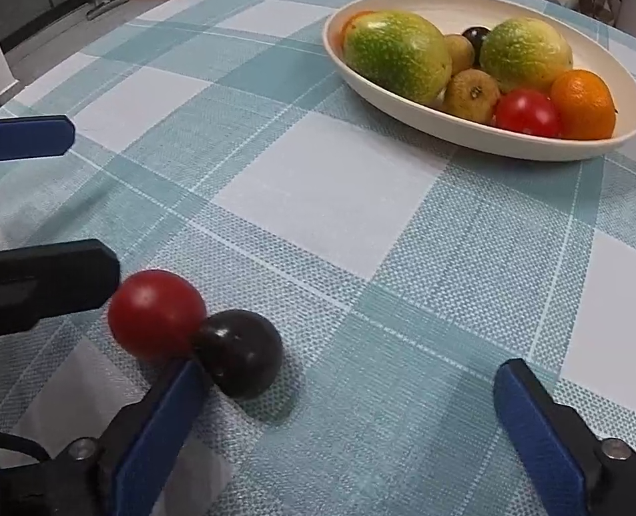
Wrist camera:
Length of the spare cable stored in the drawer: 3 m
Tell me the distance from the viewpoint to the dark plum near x=239, y=352. 10.1 cm
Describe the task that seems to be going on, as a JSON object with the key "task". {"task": "picking up small round produce from the table, possibly to put it in the bowl"}
Quick one: the red tomato near x=155, y=312 or the spot at x=375, y=202, which is farther out from the camera? the spot at x=375, y=202
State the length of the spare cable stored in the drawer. 3 m
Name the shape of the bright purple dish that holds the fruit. The dish is cream, not purple; it's oval.
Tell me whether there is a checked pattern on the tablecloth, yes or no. Yes, it's checked.
From where this photo was taken, how far away is the cream oval bowl near x=632, y=127? 14.9 cm
